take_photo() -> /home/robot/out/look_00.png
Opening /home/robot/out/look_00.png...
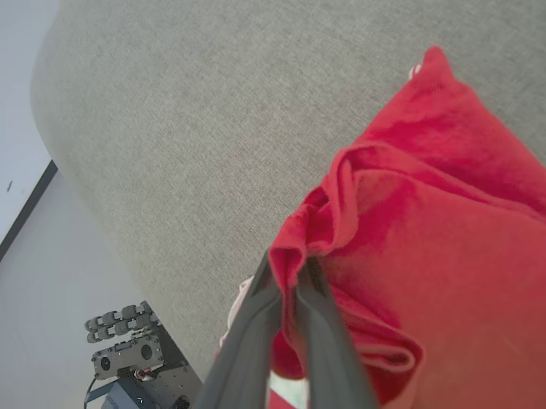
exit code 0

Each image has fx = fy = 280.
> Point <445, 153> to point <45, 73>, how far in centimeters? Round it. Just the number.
40
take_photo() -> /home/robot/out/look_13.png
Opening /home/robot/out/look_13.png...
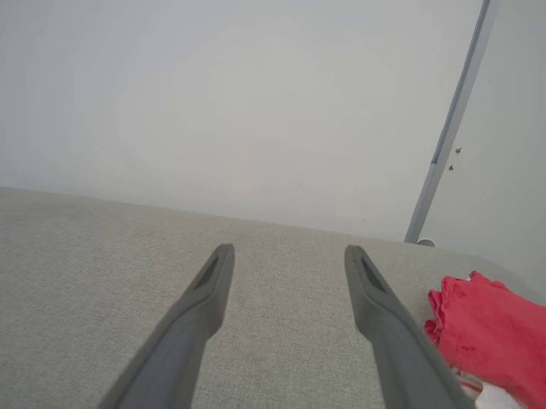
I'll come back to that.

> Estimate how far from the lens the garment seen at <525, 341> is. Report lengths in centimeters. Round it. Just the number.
22
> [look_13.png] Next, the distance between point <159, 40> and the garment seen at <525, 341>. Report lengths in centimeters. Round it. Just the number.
64
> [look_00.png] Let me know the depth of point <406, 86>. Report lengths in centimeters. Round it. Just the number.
14
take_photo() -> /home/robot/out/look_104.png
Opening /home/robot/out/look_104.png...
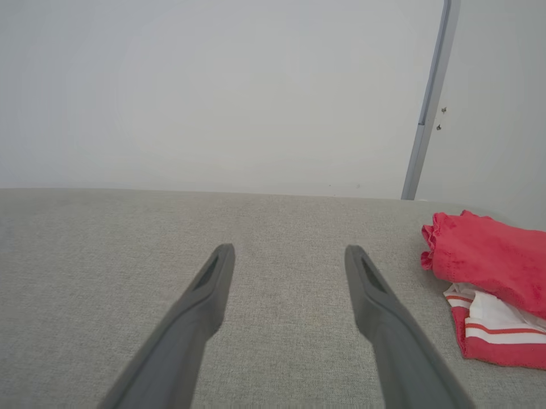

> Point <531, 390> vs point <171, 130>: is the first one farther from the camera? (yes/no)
No.
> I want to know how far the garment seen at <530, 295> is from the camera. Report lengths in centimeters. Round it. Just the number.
21
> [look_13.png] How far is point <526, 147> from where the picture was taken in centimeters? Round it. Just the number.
56
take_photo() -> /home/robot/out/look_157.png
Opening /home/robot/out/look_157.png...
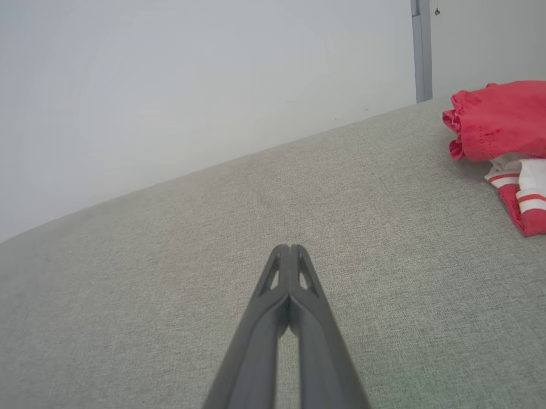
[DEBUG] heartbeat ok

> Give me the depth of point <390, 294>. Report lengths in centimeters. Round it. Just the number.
17
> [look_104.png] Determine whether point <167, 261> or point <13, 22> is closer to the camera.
point <167, 261>
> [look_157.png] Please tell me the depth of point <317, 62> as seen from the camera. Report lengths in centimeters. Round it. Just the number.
53
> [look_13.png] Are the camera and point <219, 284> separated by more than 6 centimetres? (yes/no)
Yes.
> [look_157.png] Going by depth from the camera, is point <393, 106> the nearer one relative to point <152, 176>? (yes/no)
Yes.
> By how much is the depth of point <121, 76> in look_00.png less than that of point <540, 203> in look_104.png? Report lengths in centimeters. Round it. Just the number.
41
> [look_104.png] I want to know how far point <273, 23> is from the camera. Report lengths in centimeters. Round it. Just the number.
50
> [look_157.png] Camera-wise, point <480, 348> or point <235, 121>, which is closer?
point <480, 348>
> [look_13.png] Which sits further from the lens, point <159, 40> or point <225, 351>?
point <159, 40>
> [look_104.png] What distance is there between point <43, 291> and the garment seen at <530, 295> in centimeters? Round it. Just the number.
43
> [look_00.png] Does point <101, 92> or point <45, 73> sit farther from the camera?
point <45, 73>
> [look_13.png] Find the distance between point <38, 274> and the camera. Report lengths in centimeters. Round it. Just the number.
30
